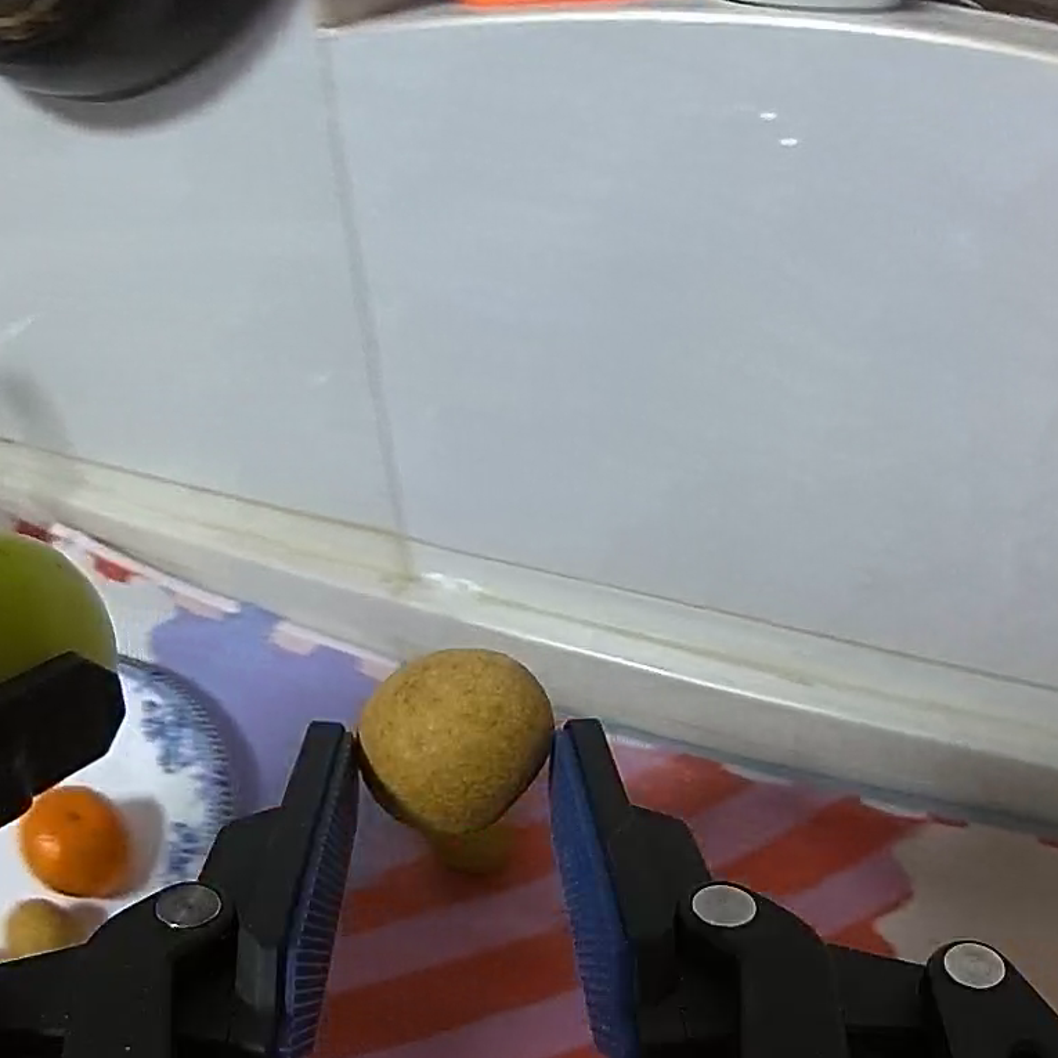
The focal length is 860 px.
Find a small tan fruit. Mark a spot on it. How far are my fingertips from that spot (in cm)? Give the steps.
Where the fingertips would meet: at (459, 751), depth ≈ 12.9 cm
Small tan fruit: at (455, 740), depth ≈ 11.4 cm
Ahead = object depth - fingertip depth = 11.4 - 12.9 = -1.5 cm
Right of the fingertips ≈ -0.1 cm
Down from the fingertips ≈ -0.6 cm
Straight-line distance = √(ahead² + right² + down²) = √((-1.5)² + (-0.1)² + (-0.6)²) = 1.6 cm
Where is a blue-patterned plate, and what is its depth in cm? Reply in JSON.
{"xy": [208, 740], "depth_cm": 31.4}
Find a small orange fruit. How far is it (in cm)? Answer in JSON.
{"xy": [78, 838], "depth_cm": 25.5}
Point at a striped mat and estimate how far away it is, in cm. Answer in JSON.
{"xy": [809, 867], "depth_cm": 25.0}
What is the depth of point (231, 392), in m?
0.329
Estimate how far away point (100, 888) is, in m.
0.257
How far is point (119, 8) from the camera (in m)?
0.211
